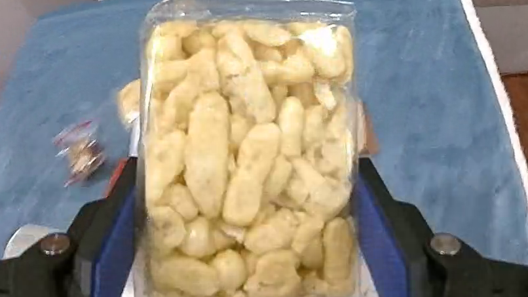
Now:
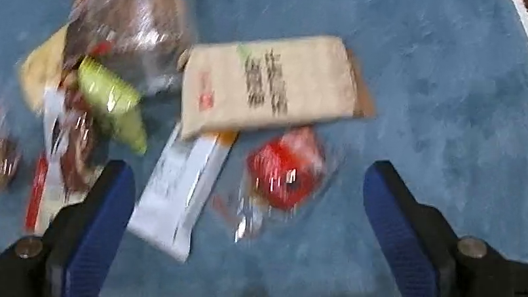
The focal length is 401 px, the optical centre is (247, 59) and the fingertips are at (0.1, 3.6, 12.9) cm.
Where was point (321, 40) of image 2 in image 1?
[345, 99]
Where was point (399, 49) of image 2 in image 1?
[400, 112]
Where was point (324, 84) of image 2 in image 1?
[342, 129]
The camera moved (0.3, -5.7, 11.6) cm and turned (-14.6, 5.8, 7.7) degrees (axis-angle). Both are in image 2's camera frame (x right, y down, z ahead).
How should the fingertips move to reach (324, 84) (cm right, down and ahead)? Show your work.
In image 1: (342, 129)
Lens distortion: small
Corrected for the turn = (342, 129) rotated by (14.6, -5.8, -7.7) degrees = (301, 16)
Shift in y = 16 - 84 = -68 px
Pixels from centre = 16 - 59 = -43 px
Depth = (focal length × move down - pixels from centre × move ahead) / shift = (401 × (-5.7) - (-43) × 11.6) / (-68) = (-2285.7 - (-498.8)) / (-68) = -1786.9 / (-68) = 26.3 cm
Right of the camera = (x - centre x) × depth / focal length = (324 - 247) × 26.3 / 401 = 5.1 cm
Down from the camera = (y - centre y) × depth / focal length = (84 - 59) × 26.3 / 401 = 1.6 cm
Offset = (right, down, depth) - fingertips = (5.1, 1.6, 26.3) - (0.1, 3.6, 12.9) = (5.0, -2.0, 13.4) cm
Between the fingers? no
